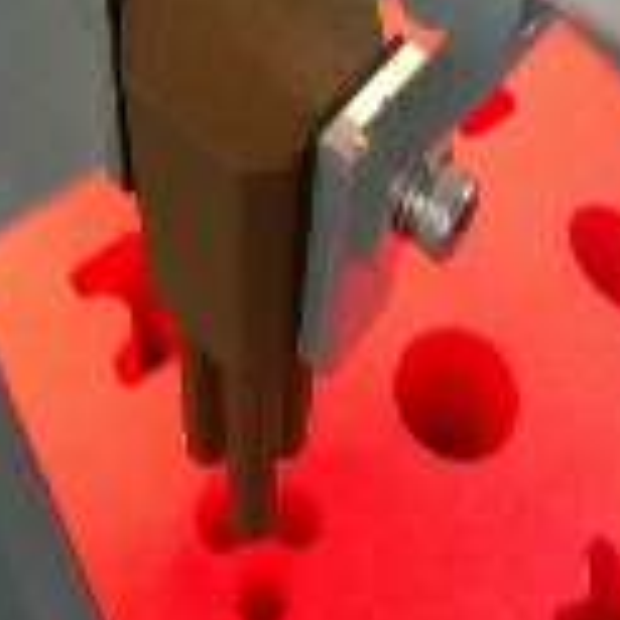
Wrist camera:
I want the depth gap: how far behind the surface at (214, 330) is the surface at (420, 330)?
[A] 111 mm
[B] 218 mm

A

What's the depth to the surface at (42, 78)?
[A] 628 mm
[B] 365 mm

B

depth check: the surface at (219, 7) vs the surface at (481, 572), which is farther
[A] the surface at (219, 7)
[B] the surface at (481, 572)

B

What's the depth to the surface at (521, 587)?
[A] 209 mm
[B] 852 mm
[C] 334 mm
[D] 533 mm

A

